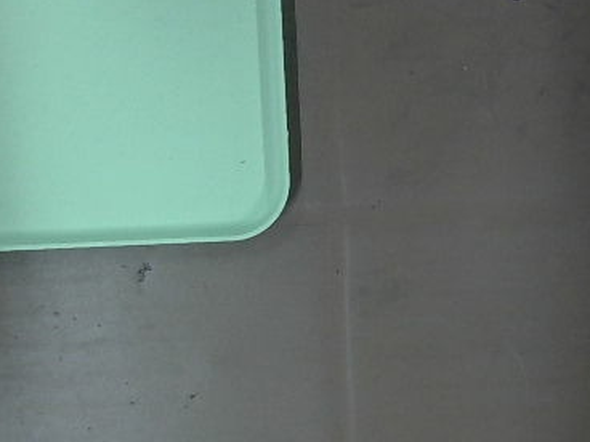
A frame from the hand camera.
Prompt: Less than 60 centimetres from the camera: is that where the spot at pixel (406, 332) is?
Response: yep

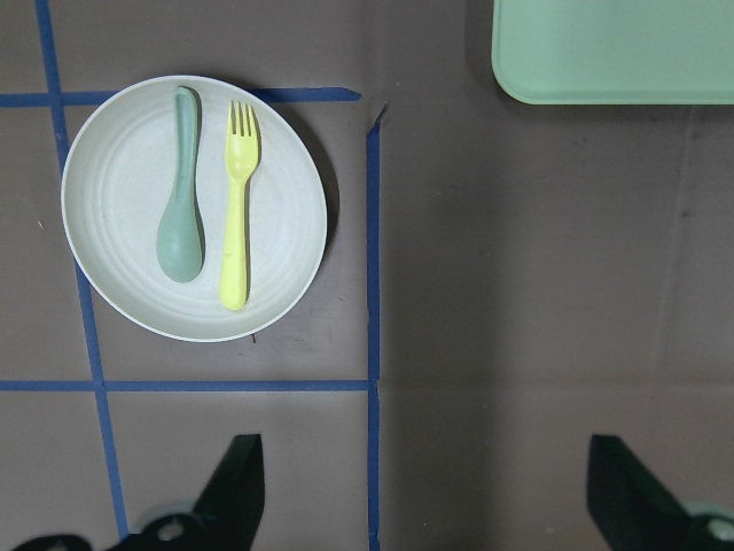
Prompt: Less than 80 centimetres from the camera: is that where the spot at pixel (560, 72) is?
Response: yep

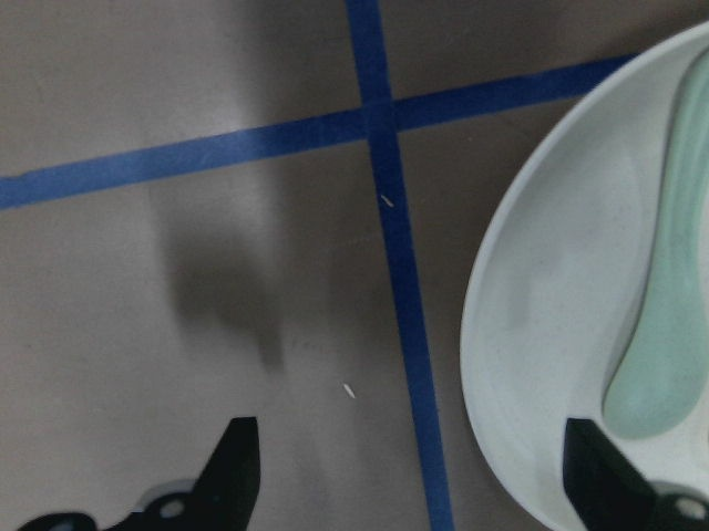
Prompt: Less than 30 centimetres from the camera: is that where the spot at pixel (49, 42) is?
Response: yep

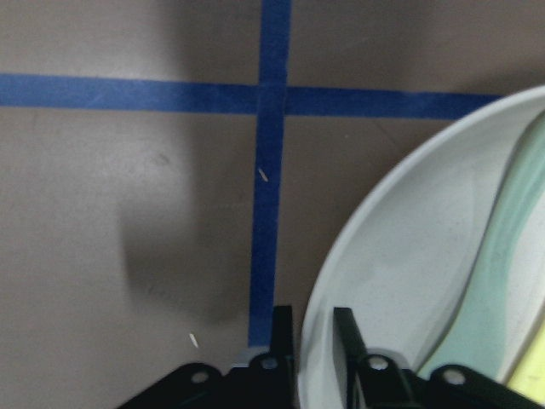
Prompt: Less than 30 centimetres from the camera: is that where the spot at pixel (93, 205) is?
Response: yep

